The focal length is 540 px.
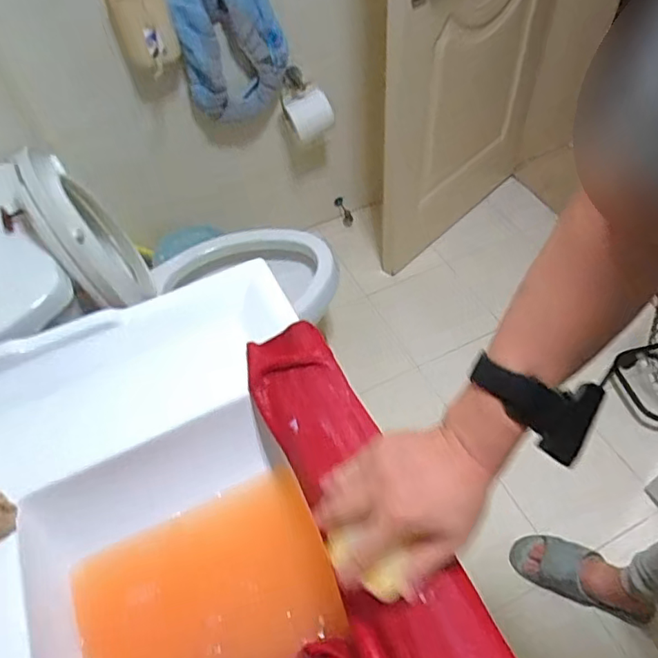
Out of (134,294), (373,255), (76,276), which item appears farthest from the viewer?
(373,255)

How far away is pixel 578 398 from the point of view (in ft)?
1.496

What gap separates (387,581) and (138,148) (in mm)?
1292

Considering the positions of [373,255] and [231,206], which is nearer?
[231,206]

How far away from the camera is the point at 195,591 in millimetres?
574

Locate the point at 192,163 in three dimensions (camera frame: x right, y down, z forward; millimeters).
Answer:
(-388, -471, 1529)

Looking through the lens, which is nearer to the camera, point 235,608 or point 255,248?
point 235,608

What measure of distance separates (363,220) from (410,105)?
67.9cm

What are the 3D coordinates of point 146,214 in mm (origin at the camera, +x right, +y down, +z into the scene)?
(-528, -331, 1551)

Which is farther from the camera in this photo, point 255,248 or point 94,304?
point 255,248

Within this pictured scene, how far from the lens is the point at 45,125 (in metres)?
1.242

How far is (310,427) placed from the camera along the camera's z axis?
1.879 ft

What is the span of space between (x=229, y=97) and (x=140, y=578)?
46.70 inches

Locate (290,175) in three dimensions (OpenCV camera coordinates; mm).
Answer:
(-123, -487, 1709)

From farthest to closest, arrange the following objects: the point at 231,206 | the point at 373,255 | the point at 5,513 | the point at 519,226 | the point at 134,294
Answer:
1. the point at 373,255
2. the point at 519,226
3. the point at 231,206
4. the point at 134,294
5. the point at 5,513

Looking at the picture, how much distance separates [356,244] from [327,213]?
191mm

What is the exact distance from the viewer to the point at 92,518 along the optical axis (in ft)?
1.958

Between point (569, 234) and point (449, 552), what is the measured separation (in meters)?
0.268

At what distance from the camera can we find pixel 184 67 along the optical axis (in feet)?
4.223

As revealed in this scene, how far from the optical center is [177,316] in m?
0.657

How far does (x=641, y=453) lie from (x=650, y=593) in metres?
0.463

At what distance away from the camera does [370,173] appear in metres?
1.923

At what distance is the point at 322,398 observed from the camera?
57.8 centimetres
